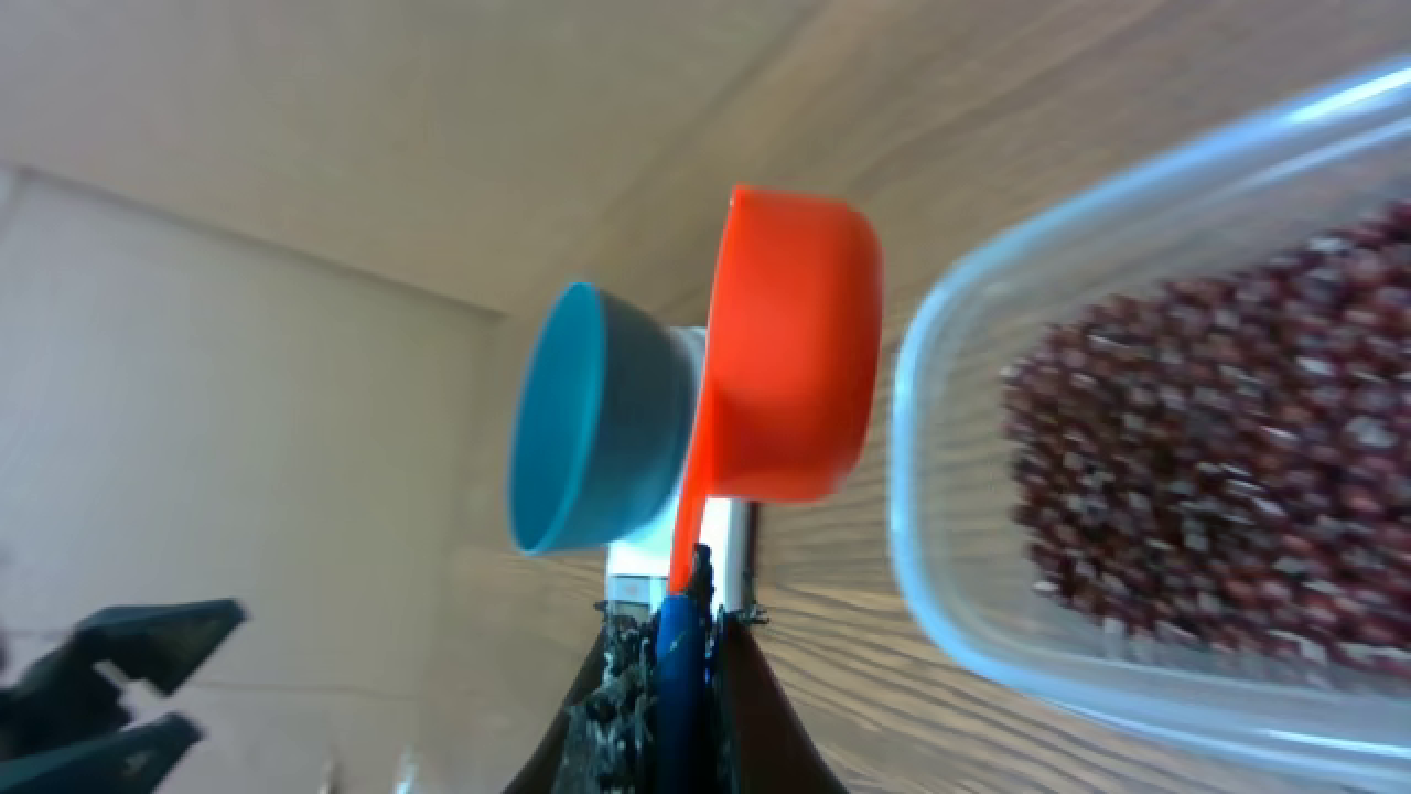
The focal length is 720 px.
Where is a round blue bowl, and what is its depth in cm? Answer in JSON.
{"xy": [609, 382], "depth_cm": 36.5}
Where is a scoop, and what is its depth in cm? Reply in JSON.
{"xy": [796, 294], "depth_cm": 12.0}
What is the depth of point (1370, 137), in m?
0.130
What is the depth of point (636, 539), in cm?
43.5
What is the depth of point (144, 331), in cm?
98.0
